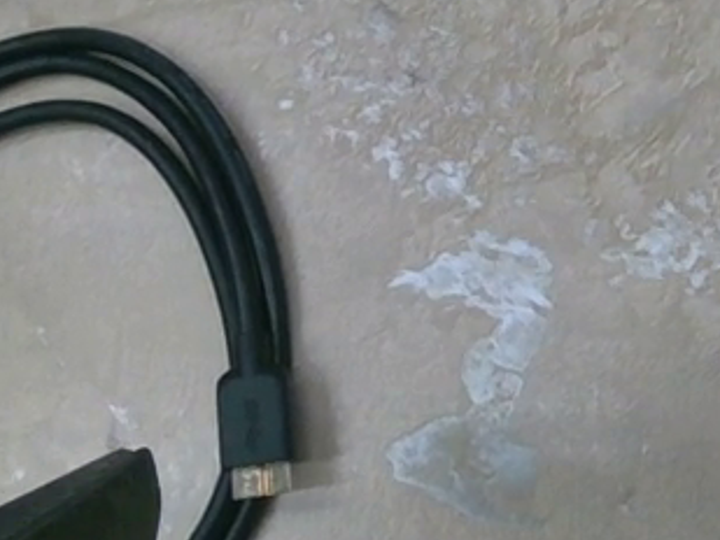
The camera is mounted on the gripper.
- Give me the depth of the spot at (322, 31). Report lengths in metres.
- 0.231 m.
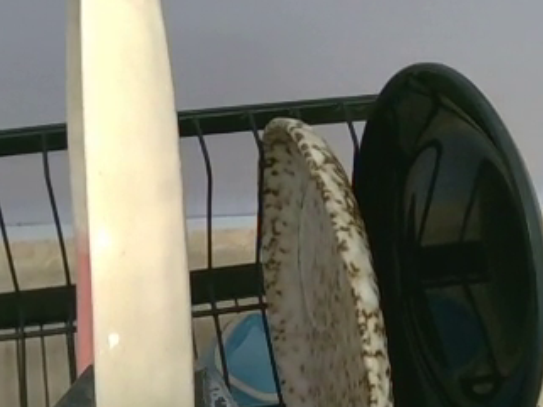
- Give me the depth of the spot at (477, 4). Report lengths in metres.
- 0.452 m.
